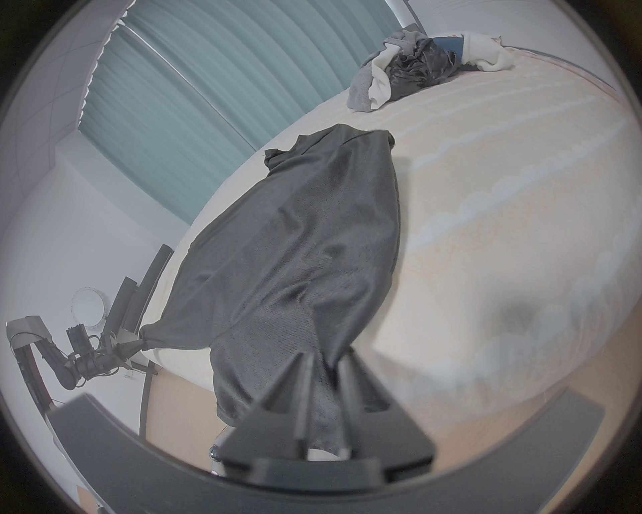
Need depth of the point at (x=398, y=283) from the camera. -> That's 9.5 cm.
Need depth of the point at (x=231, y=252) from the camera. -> That's 29.4 cm.
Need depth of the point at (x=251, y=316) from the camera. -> That's 16.6 cm.
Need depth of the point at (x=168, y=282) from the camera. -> That's 53.2 cm.
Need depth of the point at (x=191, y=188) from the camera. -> That's 179.8 cm.
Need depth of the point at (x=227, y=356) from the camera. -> That's 15.6 cm.
